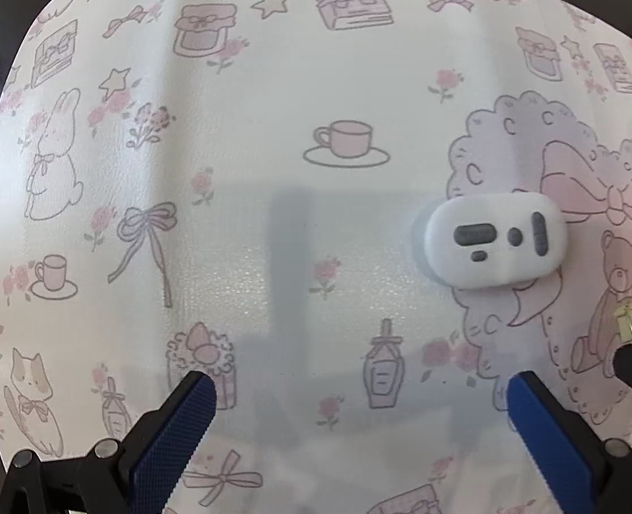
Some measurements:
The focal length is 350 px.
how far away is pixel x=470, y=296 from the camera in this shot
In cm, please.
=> 14.3 cm
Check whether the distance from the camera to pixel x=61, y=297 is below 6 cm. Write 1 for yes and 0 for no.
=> 0
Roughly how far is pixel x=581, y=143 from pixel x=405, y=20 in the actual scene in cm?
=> 11.8 cm
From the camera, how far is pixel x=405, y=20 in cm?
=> 14.7 cm
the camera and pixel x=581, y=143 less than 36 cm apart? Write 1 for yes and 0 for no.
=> 1
